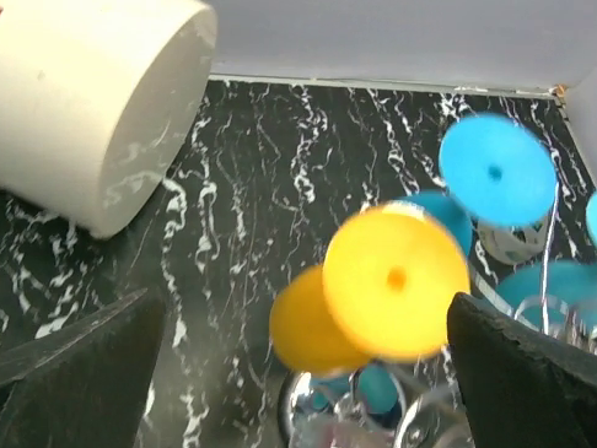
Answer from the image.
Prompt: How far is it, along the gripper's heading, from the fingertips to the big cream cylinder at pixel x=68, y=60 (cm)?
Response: About 23.2 centimeters.

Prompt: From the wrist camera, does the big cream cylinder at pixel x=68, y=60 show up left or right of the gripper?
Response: Left.

